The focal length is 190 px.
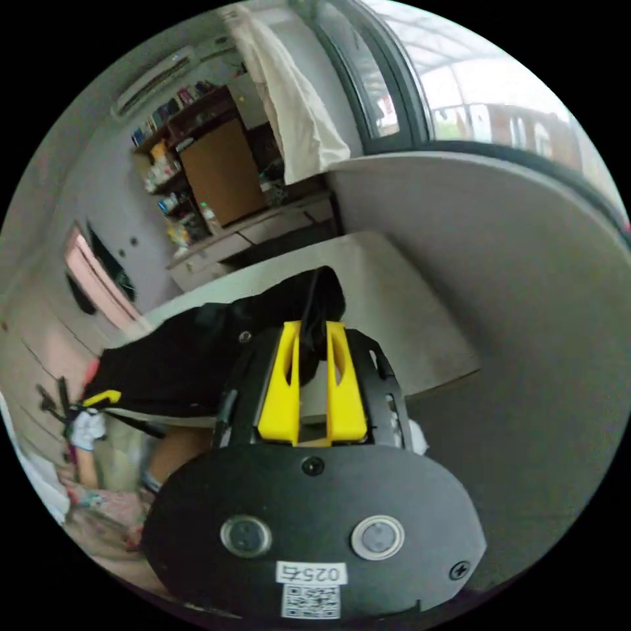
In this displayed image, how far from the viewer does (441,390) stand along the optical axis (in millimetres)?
213

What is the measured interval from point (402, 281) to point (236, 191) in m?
1.489

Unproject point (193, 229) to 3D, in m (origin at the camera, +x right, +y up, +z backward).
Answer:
(-1.257, 0.936, -1.483)

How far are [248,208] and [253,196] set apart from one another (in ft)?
0.359

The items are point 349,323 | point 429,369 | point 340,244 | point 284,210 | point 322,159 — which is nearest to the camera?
point 429,369

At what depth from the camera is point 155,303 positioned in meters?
2.179

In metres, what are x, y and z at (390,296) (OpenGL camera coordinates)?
(0.137, 0.051, -0.340)

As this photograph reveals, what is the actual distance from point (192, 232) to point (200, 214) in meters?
0.228

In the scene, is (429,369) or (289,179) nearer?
(429,369)

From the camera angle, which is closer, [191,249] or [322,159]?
[322,159]

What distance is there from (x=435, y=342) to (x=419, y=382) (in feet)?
0.239

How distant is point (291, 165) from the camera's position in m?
0.813

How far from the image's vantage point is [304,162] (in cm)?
82.0

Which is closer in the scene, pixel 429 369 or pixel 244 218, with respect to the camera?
pixel 429 369

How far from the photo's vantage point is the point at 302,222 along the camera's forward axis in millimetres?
1229

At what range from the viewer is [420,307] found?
0.303 meters

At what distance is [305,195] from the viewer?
3.965 ft

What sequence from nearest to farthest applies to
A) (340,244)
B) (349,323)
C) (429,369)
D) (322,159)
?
(429,369) → (349,323) → (340,244) → (322,159)

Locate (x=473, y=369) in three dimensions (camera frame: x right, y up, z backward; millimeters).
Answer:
(222, -67, -206)

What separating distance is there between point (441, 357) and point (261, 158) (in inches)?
69.18

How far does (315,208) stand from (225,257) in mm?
804

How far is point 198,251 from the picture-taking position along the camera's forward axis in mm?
1274

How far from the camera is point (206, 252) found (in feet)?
4.247
